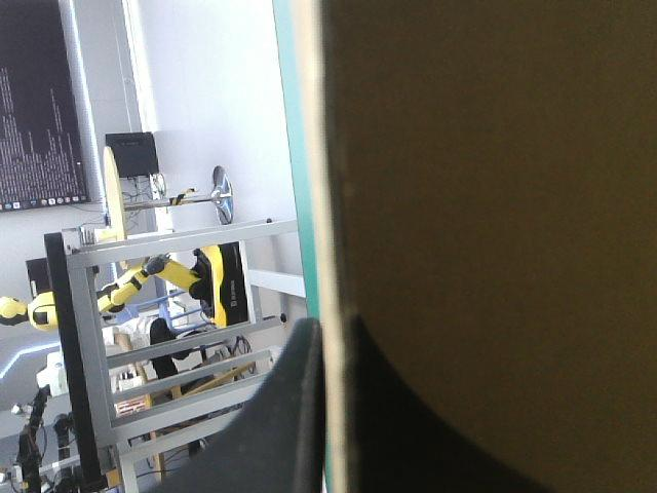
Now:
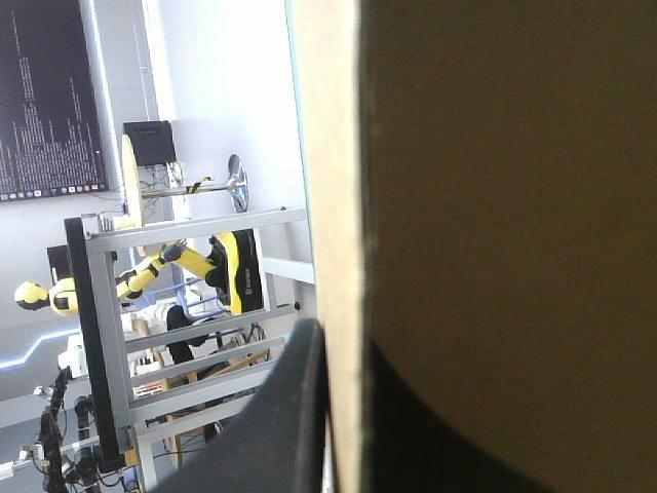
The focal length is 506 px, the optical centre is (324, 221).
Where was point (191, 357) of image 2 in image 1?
[175, 372]
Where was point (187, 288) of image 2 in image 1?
[170, 300]
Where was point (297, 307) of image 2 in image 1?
[283, 319]
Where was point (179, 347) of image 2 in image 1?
[162, 361]
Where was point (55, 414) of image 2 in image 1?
[34, 433]
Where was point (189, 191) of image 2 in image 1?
[172, 203]
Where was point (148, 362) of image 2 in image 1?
[130, 376]
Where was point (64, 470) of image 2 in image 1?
[43, 491]
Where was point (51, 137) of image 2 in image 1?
[31, 148]
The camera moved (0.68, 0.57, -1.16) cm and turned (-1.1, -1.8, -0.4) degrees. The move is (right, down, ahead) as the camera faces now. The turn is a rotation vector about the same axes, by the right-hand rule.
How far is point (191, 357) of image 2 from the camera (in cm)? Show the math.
In image 1: (175, 372)
Lens distortion: small
Corrected for the turn = (175, 372) rotated by (1.1, 1.8, 0.4) degrees = (192, 359)
Disparity in y = 359 - 357 = 2 px, too small to triangulate
Estimated depth ~ 306.1 cm
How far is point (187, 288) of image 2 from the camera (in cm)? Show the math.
In image 1: (170, 300)
Lens distortion: small
Corrected for the turn = (170, 300) rotated by (1.1, 1.8, 0.4) degrees = (187, 288)
Disparity in x = 187 - 187 = 0 px, too small to triangulate
Estimated depth ~ 385.0 cm
